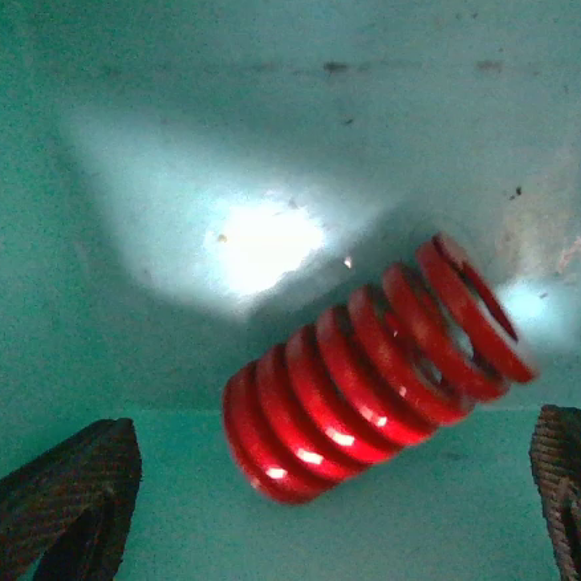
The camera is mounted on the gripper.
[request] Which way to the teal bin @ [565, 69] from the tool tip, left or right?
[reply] Right.
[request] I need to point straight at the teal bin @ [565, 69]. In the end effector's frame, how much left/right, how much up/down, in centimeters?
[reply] Go 4.1 centimeters to the right and 6.2 centimeters up.
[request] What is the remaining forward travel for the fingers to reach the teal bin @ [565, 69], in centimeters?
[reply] 2.5 centimeters ahead.
